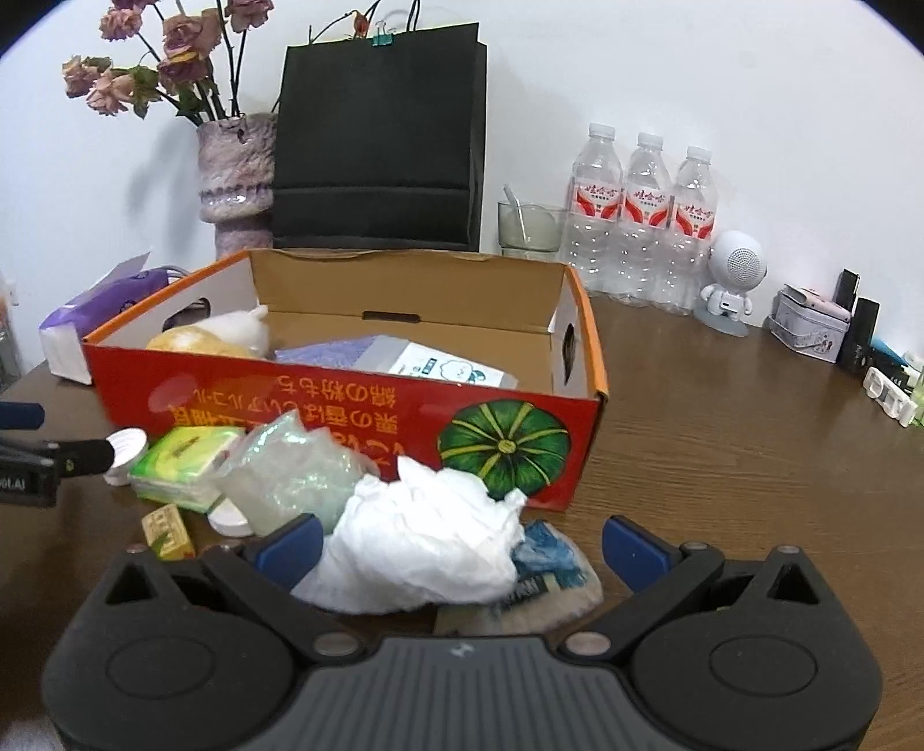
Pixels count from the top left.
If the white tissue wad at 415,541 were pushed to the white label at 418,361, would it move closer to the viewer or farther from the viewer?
Farther.
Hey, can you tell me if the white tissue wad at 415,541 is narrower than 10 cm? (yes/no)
Yes.
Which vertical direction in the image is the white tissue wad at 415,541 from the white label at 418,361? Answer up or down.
Down.
